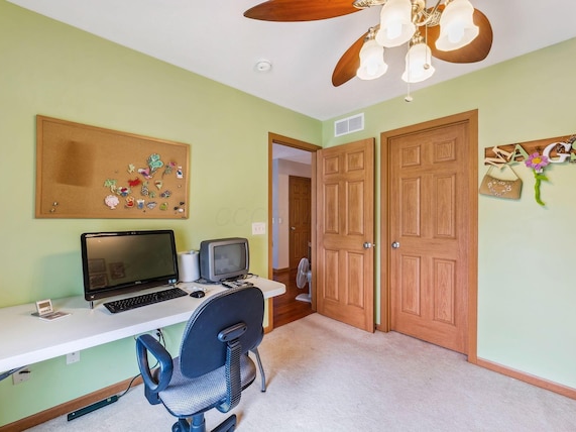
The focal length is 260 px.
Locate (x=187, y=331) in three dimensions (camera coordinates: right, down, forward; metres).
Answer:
(-0.40, 0.46, 1.03)

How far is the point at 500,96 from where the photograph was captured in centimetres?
217

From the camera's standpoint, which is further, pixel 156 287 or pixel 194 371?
pixel 156 287

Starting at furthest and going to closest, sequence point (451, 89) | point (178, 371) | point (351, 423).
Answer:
1. point (451, 89)
2. point (351, 423)
3. point (178, 371)

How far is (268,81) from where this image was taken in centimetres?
242

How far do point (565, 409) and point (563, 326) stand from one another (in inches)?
20.3

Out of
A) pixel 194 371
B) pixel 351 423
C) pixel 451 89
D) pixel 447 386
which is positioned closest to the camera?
pixel 194 371

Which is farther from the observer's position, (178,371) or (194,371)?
(178,371)

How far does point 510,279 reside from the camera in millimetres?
2129

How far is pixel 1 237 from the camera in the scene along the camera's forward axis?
56.9 inches

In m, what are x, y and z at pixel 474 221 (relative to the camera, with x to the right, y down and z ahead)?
(1.56, 0.05, 2.29)

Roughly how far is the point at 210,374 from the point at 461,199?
7.99ft

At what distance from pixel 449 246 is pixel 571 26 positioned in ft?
5.61

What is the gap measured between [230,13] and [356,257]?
8.06ft

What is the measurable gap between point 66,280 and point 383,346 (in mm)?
2637

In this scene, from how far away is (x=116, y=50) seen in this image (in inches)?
72.7

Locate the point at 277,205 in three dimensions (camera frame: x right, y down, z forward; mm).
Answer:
(-225, -221, 5527)

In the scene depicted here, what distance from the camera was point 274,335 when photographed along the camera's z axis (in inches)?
108

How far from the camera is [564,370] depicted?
1.92 m

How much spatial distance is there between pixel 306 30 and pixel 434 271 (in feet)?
7.67

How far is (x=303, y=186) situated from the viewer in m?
6.15

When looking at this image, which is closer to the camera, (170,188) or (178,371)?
(178,371)

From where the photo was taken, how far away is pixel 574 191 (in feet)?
6.19
